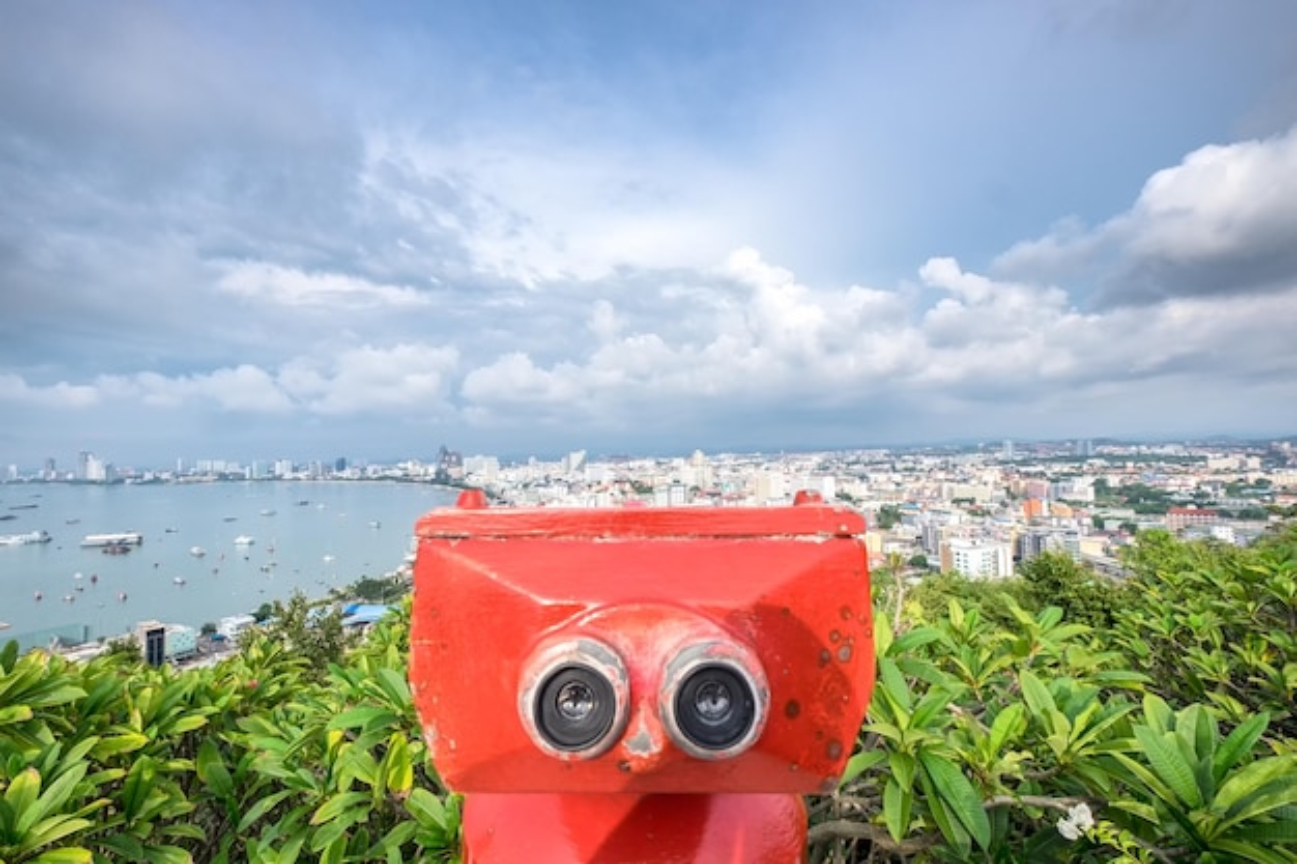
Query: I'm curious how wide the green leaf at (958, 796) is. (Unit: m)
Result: 0.026 m
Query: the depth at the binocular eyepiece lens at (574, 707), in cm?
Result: 34.1 cm
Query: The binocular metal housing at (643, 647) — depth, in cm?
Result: 34.6 cm
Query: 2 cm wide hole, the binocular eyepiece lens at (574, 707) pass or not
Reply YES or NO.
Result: NO
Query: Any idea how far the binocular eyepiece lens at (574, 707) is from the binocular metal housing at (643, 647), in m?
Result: 0.041 m
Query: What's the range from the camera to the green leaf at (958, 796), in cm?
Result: 59.9 cm
